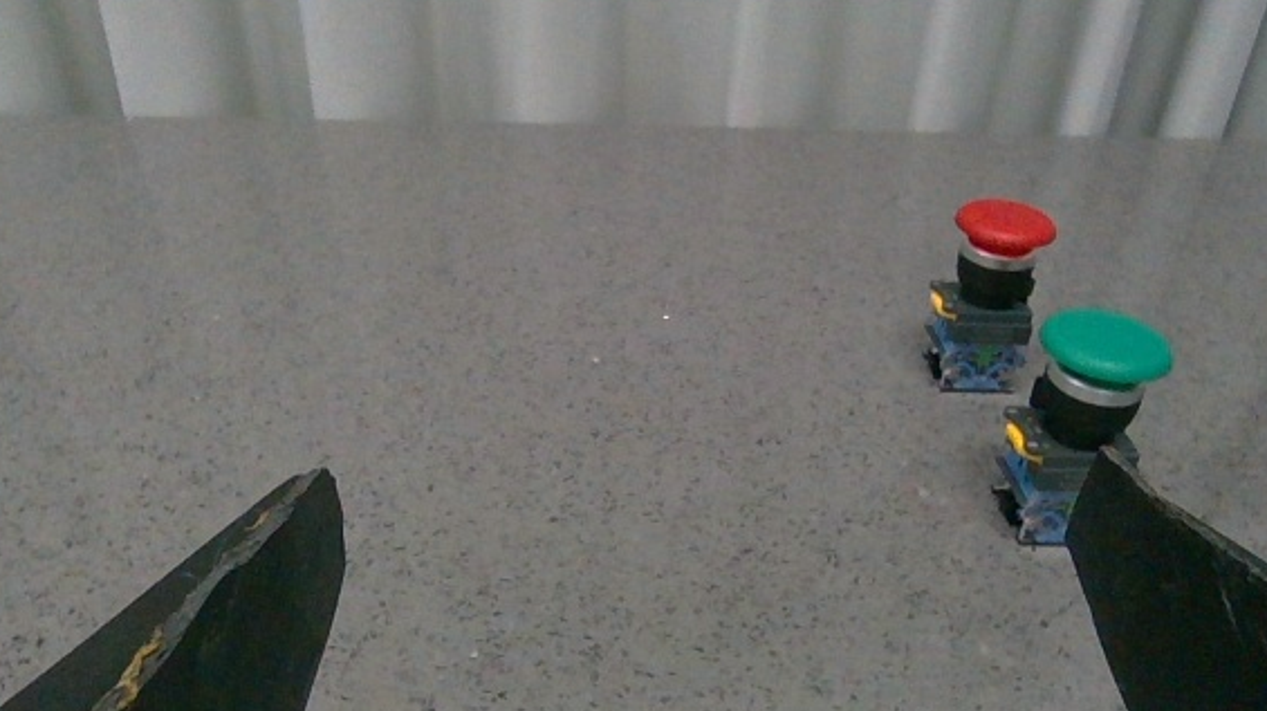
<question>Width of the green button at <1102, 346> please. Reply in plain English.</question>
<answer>A gripper closing on the green button at <1102, 346> needs an opening of about 3.6 cm.</answer>
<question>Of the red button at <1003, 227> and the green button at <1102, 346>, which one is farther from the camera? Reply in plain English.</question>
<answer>When the green button at <1102, 346> and the red button at <1003, 227> are compared by camera distance, the farther is the red button.</answer>
